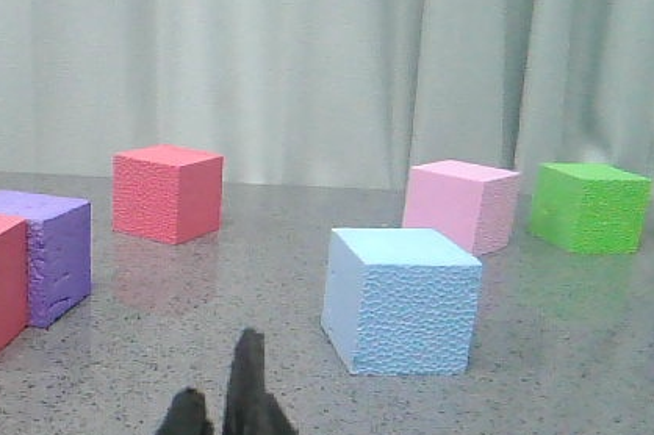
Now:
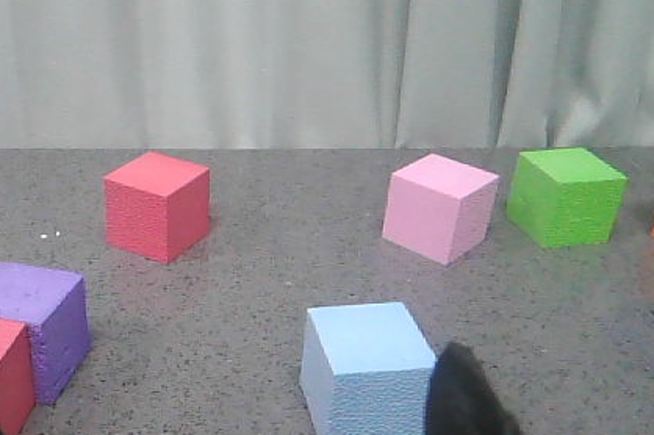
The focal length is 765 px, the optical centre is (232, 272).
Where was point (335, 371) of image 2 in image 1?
[366, 262]
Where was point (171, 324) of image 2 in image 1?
[179, 282]
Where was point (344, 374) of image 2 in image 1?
[377, 265]
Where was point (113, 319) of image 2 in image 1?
[116, 276]
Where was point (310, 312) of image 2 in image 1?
[335, 230]
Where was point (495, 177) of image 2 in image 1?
[517, 174]
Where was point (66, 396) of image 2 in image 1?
[61, 323]
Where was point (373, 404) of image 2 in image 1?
[408, 309]
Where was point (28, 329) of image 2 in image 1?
[28, 226]
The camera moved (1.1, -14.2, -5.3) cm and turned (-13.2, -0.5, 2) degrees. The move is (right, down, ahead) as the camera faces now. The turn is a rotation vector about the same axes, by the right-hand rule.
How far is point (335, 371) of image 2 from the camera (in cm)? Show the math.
Same point in image 1: (366, 262)
Lens distortion: small
Without the rotation = (366, 262) rotated by (13.2, 0.5, -2) degrees = (374, 77)
Parallax in y = 77 - 371 = -294 px
Pixels from centre = 77 - 272 = -195 px
Depth = (focal length * move down - pixels from centre * move ahead) / parallax = (765 * (-14.2) - (-195) * (-5.3)) / (-294) = (-10863 - 1033.5) / (-294) = -11896.5 / (-294) = 40.5 cm
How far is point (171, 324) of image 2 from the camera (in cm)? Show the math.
Same point in image 1: (179, 282)
Lens distortion: small
Without the rotation = (179, 282) rotated by (13.2, 0.5, -2) degrees = (182, 105)
Parallax in y = 105 - 324 = -219 px
Pixels from centre = 105 - 272 = -167 px
Depth = (focal length * move down - pixels from centre * move ahead) / parallax = (765 * (-14.2) - (-167) * (-5.3)) / (-219) = (-10863 - 885.1) / (-219) = -11748.1 / (-219) = 53.6 cm
